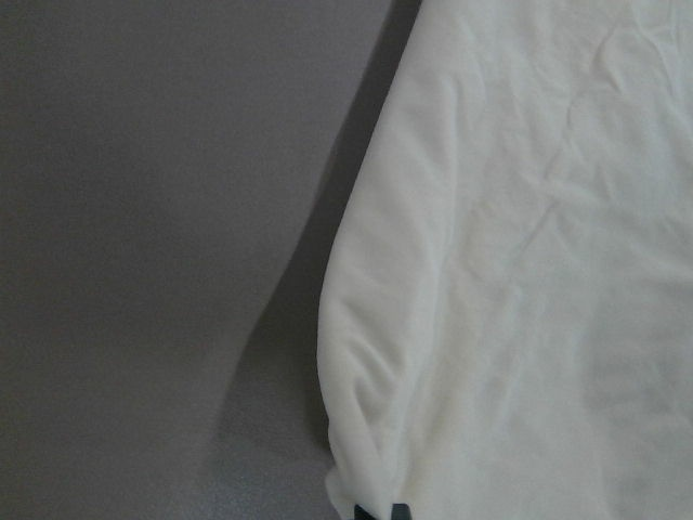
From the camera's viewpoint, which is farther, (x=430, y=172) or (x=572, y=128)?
(x=572, y=128)

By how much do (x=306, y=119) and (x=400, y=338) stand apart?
8.3 centimetres

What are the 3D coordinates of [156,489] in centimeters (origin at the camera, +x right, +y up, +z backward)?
(-6.1, -7.3, -16.2)

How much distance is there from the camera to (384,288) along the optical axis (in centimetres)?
17.2

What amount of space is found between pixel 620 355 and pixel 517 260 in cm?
7.7

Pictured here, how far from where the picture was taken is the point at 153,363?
16.1 cm

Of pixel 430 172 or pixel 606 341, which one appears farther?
pixel 606 341

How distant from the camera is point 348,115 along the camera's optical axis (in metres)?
0.183

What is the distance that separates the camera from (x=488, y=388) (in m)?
0.198

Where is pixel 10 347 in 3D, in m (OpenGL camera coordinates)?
(-0.098, -0.025, -0.147)

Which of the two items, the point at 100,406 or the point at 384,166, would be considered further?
the point at 384,166

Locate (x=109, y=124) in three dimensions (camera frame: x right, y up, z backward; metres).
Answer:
(-0.073, 0.043, -0.155)

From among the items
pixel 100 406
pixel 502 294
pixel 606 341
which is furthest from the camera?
pixel 606 341

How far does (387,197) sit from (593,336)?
0.118 metres

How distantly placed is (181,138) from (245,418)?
96 millimetres

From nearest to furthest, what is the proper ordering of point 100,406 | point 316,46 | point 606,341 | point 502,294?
point 100,406, point 316,46, point 502,294, point 606,341

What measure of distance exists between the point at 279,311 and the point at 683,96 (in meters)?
0.215

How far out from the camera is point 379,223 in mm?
176

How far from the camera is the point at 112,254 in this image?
156mm

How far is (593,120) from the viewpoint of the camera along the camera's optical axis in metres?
0.215

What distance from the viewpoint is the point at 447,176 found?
0.189 metres

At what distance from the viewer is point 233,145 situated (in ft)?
0.553

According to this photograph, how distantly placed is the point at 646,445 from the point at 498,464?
0.293 feet
